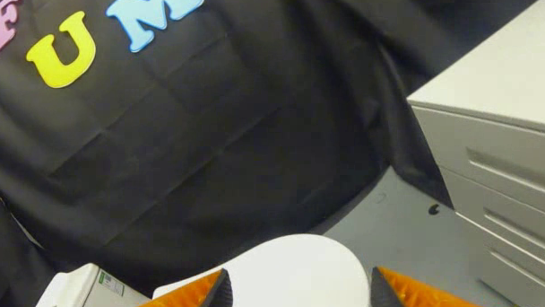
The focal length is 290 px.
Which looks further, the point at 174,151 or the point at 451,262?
the point at 174,151

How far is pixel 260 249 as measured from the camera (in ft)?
1.651

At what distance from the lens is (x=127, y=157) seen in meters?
1.057

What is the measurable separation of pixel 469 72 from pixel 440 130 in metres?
0.099

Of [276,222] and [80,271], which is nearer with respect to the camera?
[80,271]

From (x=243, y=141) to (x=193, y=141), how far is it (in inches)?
7.71

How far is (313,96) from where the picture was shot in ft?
3.893

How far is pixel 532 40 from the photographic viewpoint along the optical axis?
0.851 ft

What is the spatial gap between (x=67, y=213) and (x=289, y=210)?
3.125ft

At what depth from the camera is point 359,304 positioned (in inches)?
11.61

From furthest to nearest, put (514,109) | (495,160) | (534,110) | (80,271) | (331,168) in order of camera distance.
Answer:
1. (331,168)
2. (80,271)
3. (495,160)
4. (514,109)
5. (534,110)

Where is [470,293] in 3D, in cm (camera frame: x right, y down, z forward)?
(48.7, 41.4, 54.0)

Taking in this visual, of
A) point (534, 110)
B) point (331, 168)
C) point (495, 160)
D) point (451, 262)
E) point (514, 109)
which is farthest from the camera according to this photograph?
point (331, 168)

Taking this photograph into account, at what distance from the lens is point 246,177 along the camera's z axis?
3.793 ft

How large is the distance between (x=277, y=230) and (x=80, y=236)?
0.855m

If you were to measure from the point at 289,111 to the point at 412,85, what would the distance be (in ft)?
1.648

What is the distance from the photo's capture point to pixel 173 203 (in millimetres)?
1107

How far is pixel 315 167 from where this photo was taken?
47.89 inches

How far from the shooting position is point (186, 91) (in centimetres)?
108.4

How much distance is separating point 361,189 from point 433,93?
1.021m

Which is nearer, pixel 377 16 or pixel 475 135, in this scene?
pixel 475 135

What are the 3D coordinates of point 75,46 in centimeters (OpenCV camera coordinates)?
(-86.5, -51.6, 97.7)

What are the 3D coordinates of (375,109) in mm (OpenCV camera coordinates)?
(443, -218, 1210)
